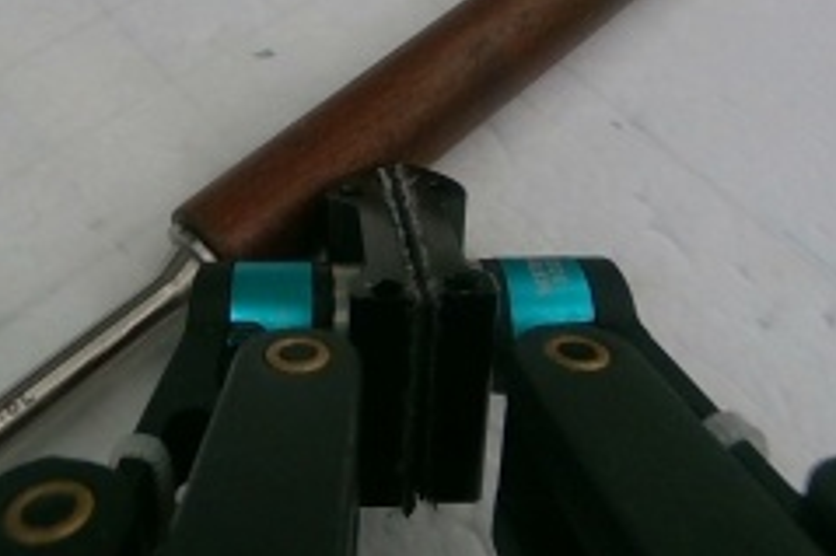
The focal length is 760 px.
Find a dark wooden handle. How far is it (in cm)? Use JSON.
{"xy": [397, 117], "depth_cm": 10.7}
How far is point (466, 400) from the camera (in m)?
0.075
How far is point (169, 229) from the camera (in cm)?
11.1
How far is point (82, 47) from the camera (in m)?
0.128
